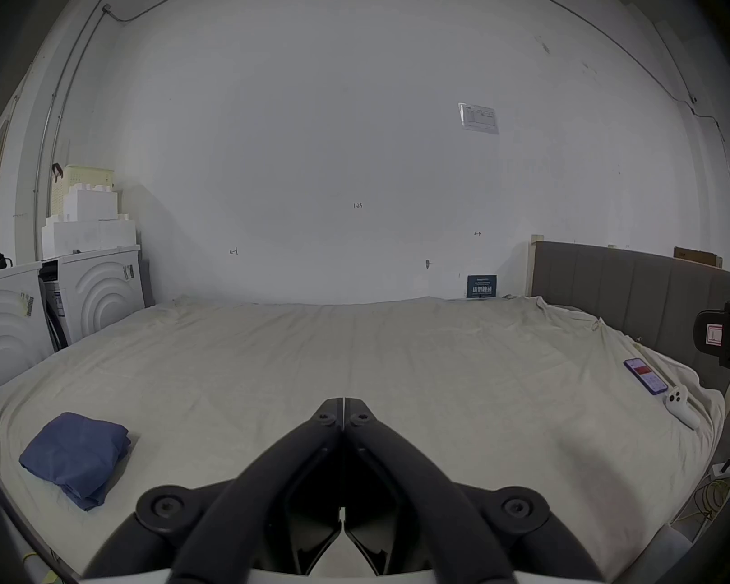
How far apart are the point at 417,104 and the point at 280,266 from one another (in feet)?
3.566

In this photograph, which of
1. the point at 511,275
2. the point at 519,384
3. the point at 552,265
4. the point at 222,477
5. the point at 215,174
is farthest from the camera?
the point at 511,275

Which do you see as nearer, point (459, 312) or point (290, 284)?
point (459, 312)

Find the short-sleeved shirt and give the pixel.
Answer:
[76, 456]

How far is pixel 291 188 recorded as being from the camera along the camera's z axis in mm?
1137

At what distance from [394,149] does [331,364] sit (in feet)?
3.386

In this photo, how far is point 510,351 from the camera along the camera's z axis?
2.077ft

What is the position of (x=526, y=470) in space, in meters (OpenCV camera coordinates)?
(0.246, 0.263, 0.272)

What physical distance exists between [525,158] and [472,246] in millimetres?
627

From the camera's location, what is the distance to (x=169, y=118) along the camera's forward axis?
3.239 ft

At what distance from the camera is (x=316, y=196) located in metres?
1.150

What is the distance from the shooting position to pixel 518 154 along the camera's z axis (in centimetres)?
112.3

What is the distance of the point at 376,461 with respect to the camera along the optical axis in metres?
0.069

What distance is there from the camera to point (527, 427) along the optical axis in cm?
35.9

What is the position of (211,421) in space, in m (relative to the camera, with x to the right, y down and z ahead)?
(-0.267, 0.233, 0.361)

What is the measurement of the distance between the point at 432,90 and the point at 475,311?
113.0cm

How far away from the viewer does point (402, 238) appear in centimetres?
120.7

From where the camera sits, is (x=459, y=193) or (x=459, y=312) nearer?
(x=459, y=312)
